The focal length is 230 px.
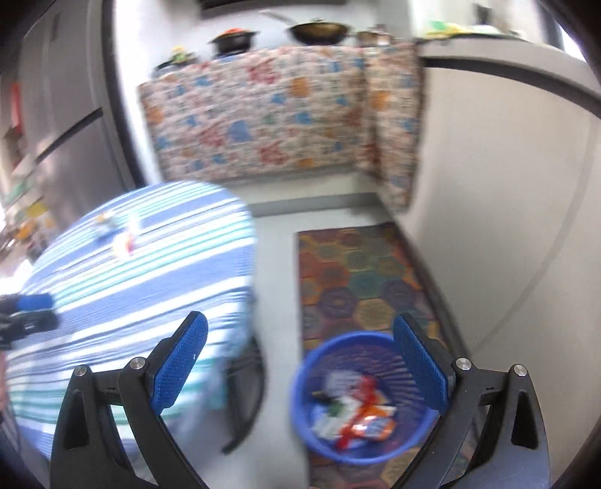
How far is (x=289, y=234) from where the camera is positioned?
105.9cm

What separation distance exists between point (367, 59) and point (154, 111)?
90.9 cm

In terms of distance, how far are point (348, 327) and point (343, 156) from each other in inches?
28.28

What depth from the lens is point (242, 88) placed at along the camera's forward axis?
734 millimetres

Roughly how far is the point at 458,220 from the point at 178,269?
623 mm

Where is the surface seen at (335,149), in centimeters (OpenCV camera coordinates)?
(16.2, -43.3, 94.4)

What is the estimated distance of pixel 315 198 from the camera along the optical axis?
1137 mm

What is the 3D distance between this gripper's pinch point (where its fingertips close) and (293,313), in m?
0.637

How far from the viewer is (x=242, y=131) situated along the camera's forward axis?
855 millimetres

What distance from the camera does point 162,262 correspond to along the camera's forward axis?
27.9cm

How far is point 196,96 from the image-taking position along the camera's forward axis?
0.726m

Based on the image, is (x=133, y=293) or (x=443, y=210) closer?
(x=133, y=293)

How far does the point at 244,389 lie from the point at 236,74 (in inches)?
42.46

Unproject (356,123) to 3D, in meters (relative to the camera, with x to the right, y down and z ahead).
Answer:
(0.248, -0.531, 0.866)

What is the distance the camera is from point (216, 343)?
0.654 feet

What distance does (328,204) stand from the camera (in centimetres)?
116.8

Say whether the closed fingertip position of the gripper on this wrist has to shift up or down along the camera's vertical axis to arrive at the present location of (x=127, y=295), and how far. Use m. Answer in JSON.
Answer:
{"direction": "down", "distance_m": 0.024}

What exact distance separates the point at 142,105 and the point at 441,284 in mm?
1342

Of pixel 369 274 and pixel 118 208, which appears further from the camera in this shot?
pixel 369 274

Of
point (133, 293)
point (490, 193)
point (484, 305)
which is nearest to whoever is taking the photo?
point (133, 293)

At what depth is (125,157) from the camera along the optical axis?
0.787 meters

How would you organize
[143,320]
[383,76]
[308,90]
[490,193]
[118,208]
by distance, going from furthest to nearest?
[308,90] → [383,76] → [118,208] → [490,193] → [143,320]

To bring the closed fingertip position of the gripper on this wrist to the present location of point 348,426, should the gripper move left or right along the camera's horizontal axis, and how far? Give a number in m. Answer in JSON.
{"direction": "right", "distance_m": 0.105}

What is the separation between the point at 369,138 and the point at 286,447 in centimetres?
108.2

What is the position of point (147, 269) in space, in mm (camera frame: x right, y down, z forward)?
(-209, 29, 271)

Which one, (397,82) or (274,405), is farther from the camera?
(397,82)

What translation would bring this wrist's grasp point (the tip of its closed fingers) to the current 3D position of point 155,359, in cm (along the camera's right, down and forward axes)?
(-5.3, 0.4, -6.4)
